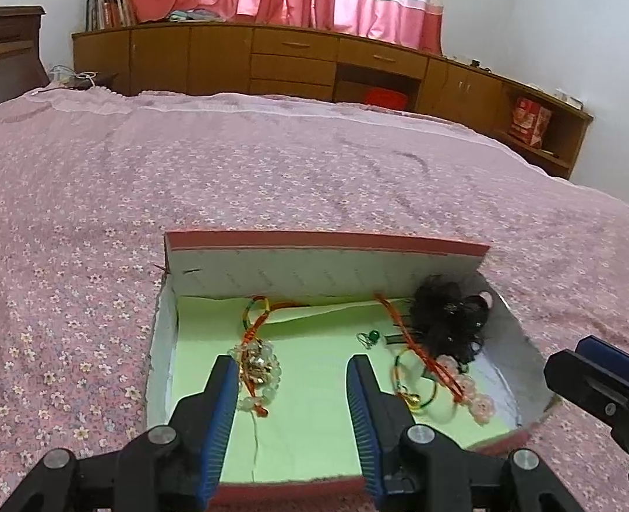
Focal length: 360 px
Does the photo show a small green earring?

yep

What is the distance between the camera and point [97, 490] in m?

around 0.056 metres

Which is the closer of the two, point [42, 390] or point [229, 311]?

point [42, 390]

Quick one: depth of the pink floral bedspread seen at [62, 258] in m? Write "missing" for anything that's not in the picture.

around 0.308 metres

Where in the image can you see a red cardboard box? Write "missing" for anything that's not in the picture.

[324, 246]

